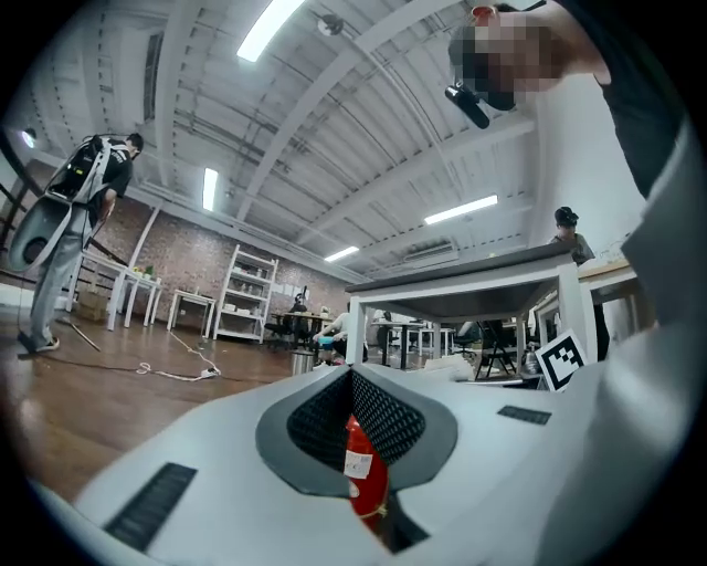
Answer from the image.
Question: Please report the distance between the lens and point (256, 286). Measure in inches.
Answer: About 150.6 inches.

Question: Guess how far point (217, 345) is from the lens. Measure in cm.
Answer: Roughly 219.2 centimeters.

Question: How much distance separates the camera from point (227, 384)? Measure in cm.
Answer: It's about 99.6 centimeters away.

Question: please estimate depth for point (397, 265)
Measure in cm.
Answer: It's 546.1 centimeters away.

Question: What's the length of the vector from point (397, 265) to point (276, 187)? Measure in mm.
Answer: Approximately 4198 millimeters.

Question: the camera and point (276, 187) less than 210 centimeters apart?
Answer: no

